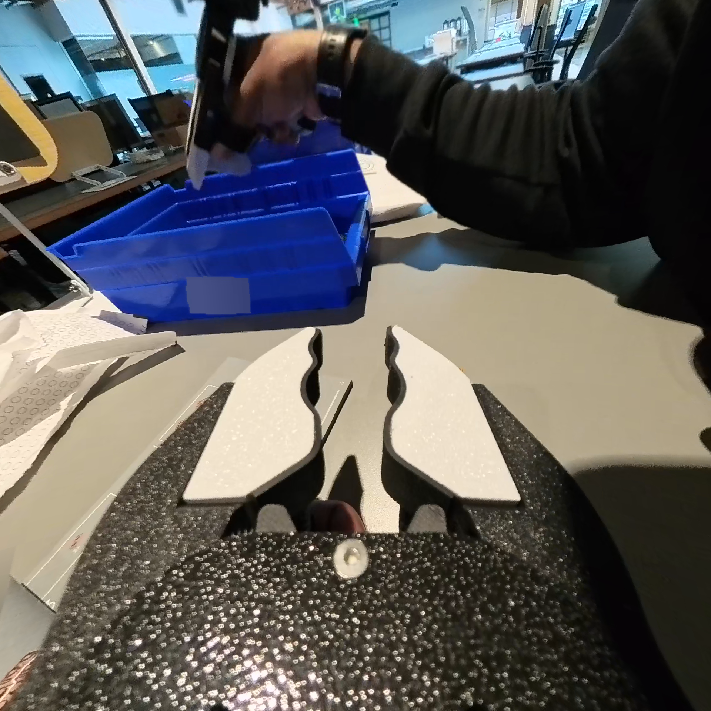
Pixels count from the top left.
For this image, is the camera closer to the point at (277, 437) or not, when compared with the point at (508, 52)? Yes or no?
Yes.
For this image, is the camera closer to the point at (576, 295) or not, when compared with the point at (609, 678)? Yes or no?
No.
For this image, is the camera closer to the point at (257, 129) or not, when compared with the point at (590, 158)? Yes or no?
No.
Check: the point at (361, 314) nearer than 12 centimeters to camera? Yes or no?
No.
